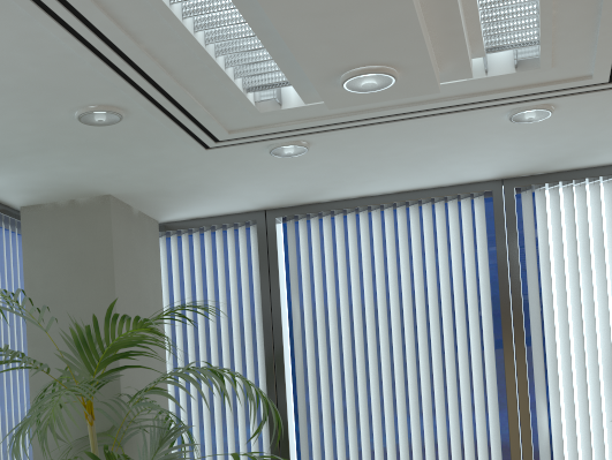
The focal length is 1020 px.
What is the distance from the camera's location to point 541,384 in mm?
6300

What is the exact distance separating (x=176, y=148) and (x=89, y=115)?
732 millimetres

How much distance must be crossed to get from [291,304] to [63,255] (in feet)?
5.10

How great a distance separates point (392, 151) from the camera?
18.9 ft

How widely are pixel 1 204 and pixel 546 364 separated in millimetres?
3484

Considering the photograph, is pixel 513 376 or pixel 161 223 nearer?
pixel 513 376

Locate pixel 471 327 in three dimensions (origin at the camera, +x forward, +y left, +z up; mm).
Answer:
(6481, -1047, -619)

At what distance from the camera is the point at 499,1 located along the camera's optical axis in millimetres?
4065

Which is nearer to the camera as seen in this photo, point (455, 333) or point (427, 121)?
point (427, 121)

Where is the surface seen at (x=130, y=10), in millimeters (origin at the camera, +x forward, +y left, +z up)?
(3800, 629, 769)

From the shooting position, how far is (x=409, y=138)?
5.55 meters

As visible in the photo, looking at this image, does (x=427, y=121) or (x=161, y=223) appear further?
(x=161, y=223)

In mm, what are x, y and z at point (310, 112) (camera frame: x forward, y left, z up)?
(5017, -18, 545)

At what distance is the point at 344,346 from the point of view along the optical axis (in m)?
6.65

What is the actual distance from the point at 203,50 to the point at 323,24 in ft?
2.42

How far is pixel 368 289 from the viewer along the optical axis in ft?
21.9

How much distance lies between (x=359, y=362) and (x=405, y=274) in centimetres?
63

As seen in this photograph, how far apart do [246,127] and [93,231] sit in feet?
4.83

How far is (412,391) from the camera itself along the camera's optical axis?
6478 mm

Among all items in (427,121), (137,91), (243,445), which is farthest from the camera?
(243,445)

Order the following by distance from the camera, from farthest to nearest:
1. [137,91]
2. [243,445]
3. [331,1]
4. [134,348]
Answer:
[243,445]
[134,348]
[137,91]
[331,1]

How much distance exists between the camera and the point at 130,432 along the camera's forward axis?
597 centimetres

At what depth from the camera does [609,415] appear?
6186 millimetres
